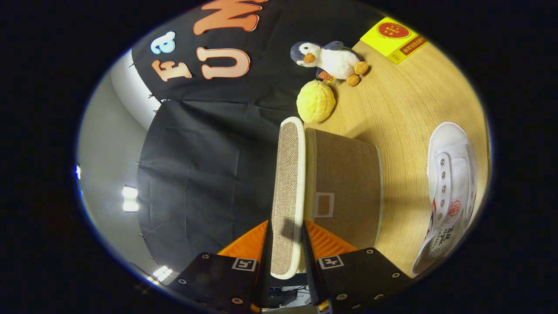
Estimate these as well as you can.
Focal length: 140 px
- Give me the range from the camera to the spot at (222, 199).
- 36.6 inches
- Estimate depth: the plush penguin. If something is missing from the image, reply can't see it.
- 11.6 inches
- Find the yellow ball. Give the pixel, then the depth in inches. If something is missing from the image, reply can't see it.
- (315, 102), 17.4 inches
